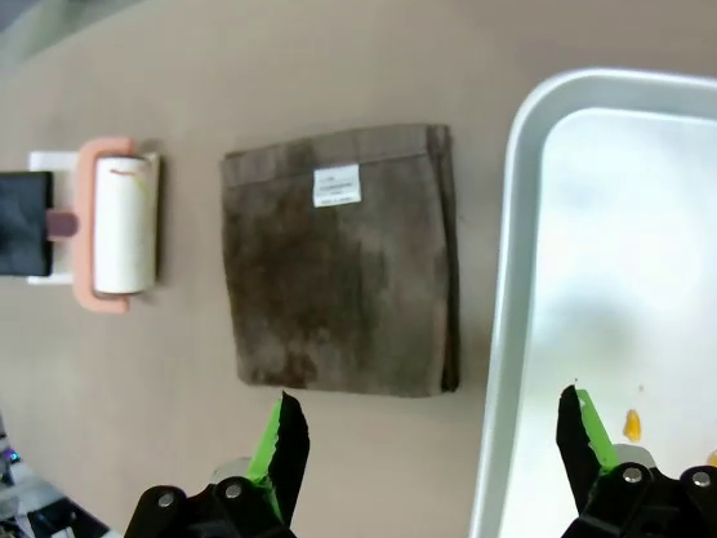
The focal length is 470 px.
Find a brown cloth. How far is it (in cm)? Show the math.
Position in the image: (342, 259)
Endpoints: (335, 133), (346, 391)
Size in pixels = √((346 − 335)² + (391 − 133)²) = 258 px
Physical size ≈ 16.2 cm
Distance = focal length × physical size / size in pixels = 470 × 16.2 / 258 = 29.5 cm
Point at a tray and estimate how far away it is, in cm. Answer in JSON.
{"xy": [645, 267], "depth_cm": 23.9}
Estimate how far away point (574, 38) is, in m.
0.244
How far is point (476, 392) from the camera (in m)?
0.275
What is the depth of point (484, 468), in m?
0.245
